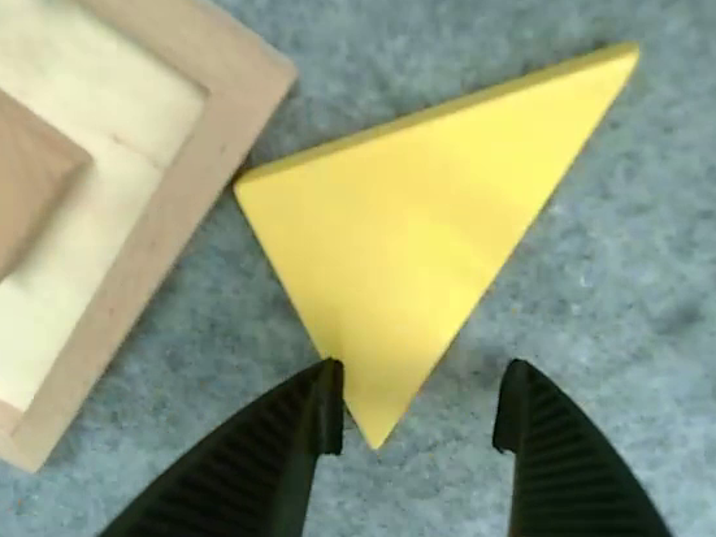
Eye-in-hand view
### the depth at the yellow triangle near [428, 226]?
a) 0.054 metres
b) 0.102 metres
b)

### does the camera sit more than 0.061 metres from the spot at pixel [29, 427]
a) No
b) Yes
b)

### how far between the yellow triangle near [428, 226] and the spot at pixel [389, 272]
0.012 metres

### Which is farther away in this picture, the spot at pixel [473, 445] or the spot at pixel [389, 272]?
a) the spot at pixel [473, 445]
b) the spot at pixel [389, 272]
a)

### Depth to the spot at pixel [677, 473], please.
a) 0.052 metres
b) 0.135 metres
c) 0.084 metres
b)

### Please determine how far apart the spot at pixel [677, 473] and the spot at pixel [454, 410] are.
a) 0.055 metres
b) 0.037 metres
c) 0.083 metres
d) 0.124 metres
a)

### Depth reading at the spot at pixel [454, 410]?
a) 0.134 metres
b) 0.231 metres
a)

